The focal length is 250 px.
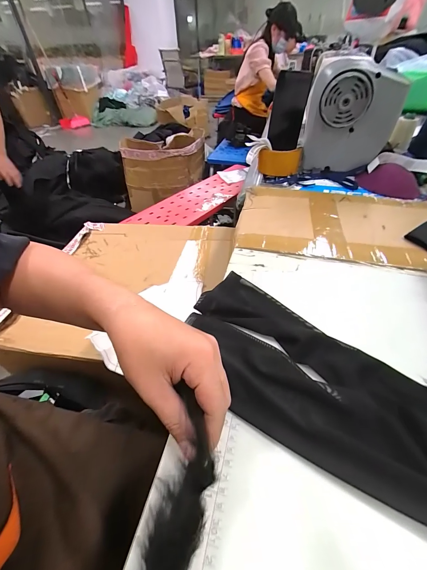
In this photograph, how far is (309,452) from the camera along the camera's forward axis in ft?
0.721

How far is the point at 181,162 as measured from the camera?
5.041ft

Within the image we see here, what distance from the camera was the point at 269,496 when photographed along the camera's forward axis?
0.677 ft

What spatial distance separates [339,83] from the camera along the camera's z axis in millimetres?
505

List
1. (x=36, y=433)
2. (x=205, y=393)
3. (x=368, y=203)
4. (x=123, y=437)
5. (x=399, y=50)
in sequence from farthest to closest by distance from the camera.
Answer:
1. (x=399, y=50)
2. (x=368, y=203)
3. (x=123, y=437)
4. (x=36, y=433)
5. (x=205, y=393)

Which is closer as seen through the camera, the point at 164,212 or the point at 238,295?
the point at 238,295

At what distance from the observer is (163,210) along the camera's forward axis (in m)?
1.152

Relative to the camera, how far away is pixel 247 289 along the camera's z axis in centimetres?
36.4

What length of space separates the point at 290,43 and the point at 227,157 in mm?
769

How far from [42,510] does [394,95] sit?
88.1 cm

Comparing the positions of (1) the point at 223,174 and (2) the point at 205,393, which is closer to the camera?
(2) the point at 205,393

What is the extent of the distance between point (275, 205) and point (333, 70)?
283 mm

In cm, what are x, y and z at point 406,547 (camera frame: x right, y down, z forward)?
(14.6, 19.8, 19.2)

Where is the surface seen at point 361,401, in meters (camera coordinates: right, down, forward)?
(0.139, 0.109, 0.237)

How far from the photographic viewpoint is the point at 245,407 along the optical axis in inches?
9.89

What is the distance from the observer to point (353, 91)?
50.9cm

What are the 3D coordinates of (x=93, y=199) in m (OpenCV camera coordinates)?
(-0.742, -0.527, 1.567)

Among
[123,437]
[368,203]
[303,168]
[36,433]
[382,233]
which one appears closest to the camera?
[36,433]

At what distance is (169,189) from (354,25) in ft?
3.793

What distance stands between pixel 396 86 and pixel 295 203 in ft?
0.954

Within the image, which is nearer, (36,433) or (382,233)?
(36,433)

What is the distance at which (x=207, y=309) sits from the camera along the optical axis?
1.116ft

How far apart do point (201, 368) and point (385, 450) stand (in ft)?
0.550
